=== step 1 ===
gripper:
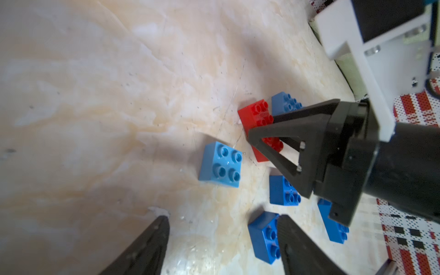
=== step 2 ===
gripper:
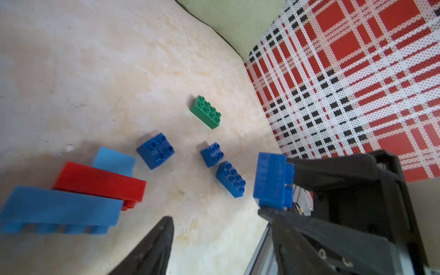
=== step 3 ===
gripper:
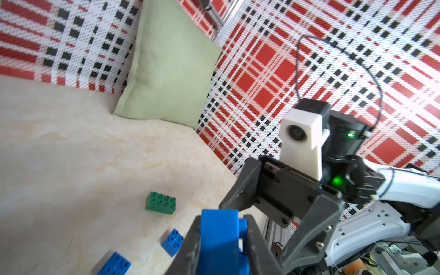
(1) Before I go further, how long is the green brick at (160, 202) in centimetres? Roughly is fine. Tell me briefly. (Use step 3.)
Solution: Maybe 7 cm.
